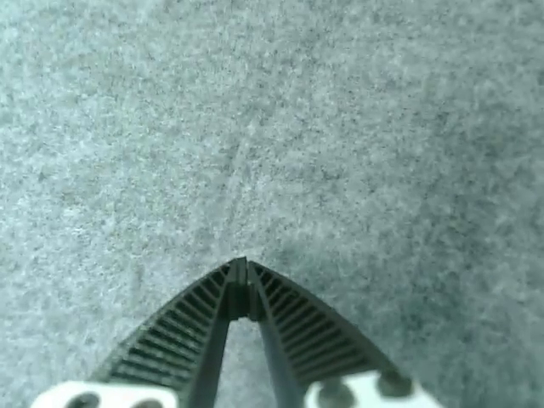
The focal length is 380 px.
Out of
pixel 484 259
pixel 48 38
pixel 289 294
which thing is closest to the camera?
pixel 289 294

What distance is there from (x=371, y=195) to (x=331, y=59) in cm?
6.4

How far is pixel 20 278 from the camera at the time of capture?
0.523ft

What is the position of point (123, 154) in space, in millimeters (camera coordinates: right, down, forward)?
(-65, -22, 170)

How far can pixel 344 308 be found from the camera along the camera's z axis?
0.480ft

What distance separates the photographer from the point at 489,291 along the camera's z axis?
5.69 inches

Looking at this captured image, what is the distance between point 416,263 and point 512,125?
71 millimetres

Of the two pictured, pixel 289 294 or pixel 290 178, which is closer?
pixel 289 294

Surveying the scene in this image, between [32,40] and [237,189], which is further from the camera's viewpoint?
[32,40]

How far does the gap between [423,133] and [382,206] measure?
0.119 feet

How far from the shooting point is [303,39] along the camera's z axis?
0.176 metres

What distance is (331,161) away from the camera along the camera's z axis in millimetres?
161

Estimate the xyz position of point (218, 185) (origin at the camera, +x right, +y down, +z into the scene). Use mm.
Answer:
(-22, -8, 163)

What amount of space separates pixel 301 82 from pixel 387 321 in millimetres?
107

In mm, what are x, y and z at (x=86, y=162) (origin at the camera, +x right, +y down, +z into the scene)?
(-81, -18, 170)

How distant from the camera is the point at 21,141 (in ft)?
0.574

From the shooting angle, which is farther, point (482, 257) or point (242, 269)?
point (482, 257)

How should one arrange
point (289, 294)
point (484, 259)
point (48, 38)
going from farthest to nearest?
point (48, 38) → point (484, 259) → point (289, 294)

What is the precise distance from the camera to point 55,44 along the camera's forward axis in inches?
7.34

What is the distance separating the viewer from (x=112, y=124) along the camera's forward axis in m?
0.174

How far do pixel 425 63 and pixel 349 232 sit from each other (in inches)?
3.26

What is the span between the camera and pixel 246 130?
16.8 centimetres

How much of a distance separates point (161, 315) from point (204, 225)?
0.206ft
